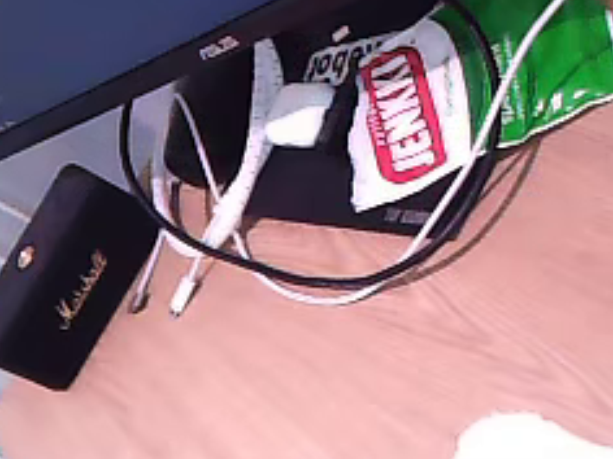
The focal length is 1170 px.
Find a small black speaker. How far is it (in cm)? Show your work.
Position in the image: (63, 281)
Edge pixels: (10, 371), (118, 188)
Apparent size = √((118 − 10)² + (371 − 188)²) = 212 px
True size ≈ 15.8 cm
Depth = focal length × true size / apparent size = 1170 × 15.8 / 212 = 87.2 cm
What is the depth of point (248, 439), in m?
0.713
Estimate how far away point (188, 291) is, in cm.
83.2
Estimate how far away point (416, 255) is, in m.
0.656
